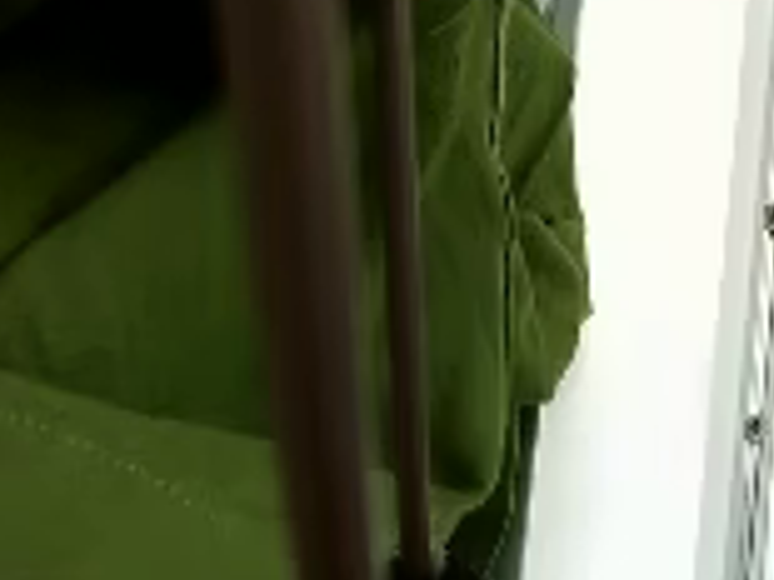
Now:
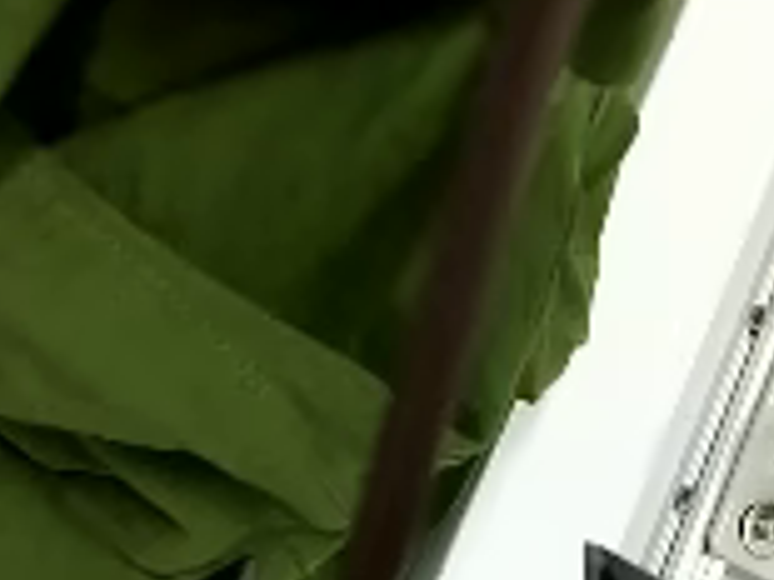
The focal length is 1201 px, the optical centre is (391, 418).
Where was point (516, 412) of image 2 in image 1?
[544, 403]
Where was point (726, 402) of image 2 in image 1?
[768, 315]
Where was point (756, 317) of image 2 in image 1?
[772, 217]
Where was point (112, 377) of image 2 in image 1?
[62, 565]
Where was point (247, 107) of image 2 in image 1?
[125, 219]
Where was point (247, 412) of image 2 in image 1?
[221, 549]
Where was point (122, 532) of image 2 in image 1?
out of view
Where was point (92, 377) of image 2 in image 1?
[41, 573]
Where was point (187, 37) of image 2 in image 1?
[40, 165]
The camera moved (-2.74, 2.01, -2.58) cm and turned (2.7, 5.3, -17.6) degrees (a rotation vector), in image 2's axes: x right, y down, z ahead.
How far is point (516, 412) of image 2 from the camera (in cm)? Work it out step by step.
Match in image 1: (544, 403)
Lens distortion: small
Without the rotation = (544, 403) rotated by (-2.7, -5.3, 17.6) degrees = (423, 488)
Disparity in x = 423 - 516 = -93 px
Pixels from centre = 423 - 391 = 32 px
Depth = (focal length * move right - pixels from centre * move ahead) / disparity = (1201 * (-2.74) - 32 * (-2.58)) / (-93) = (-3290.74 - (-82.56)) / (-93) = -3208.18 / (-93) = 34.5 cm
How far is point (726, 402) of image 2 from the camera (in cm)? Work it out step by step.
Match in image 1: (768, 315)
Lens distortion: small
Without the rotation = (768, 315) rotated by (-2.7, -5.3, 17.6) degrees = (655, 472)
Disparity in x = 655 - 726 = -71 px
Pixels from centre = 655 - 391 = 264 px
Depth = (focal length * move right - pixels from centre * move ahead) / disparity = (1201 * (-2.74) - 264 * (-2.58)) / (-71) = (-3290.74 - (-681.12)) / (-71) = -2609.62 / (-71) = 36.8 cm
